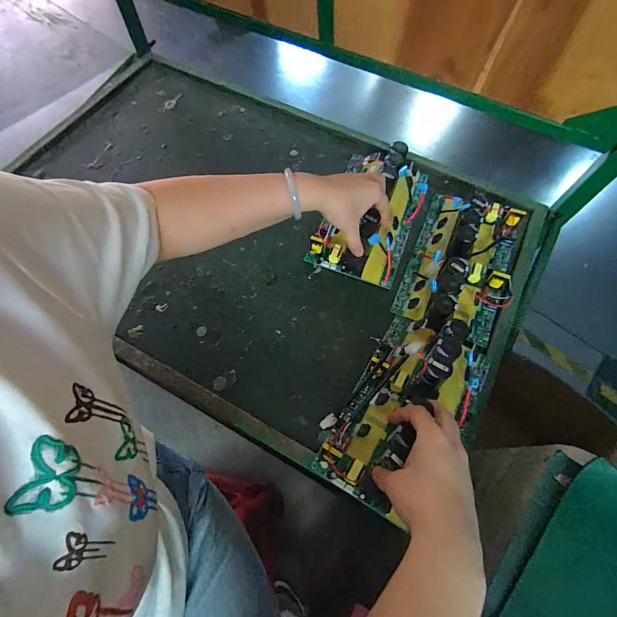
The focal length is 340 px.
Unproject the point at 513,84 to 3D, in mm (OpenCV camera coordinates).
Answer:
(262, -286, 438)

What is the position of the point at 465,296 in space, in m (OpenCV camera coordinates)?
(0.229, -0.018, 0.500)

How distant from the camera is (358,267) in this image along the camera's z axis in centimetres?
52.1

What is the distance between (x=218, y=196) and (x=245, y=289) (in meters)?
0.160

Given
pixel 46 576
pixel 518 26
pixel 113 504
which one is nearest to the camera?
pixel 46 576

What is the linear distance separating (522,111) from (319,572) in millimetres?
1255

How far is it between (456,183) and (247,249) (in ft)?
1.242

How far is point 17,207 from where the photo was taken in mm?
214

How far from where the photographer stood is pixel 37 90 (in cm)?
175.0

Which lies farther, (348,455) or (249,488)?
(249,488)

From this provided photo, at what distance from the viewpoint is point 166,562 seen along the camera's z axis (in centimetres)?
36.5

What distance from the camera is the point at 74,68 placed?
1.749 meters

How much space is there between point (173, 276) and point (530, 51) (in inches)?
21.18

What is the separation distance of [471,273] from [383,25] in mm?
354

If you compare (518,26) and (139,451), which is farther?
(518,26)

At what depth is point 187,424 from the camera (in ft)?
3.221

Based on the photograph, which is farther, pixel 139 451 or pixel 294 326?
pixel 294 326

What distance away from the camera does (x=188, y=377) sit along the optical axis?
450 mm

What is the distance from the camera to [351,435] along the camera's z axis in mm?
407

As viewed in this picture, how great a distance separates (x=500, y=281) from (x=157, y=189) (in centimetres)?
45.7

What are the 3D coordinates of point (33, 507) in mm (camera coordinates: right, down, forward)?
(-147, 106, 184)

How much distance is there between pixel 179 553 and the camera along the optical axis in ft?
1.277

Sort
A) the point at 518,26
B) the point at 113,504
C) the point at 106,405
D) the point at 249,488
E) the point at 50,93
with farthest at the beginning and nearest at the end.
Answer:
the point at 50,93 > the point at 249,488 > the point at 518,26 > the point at 106,405 > the point at 113,504
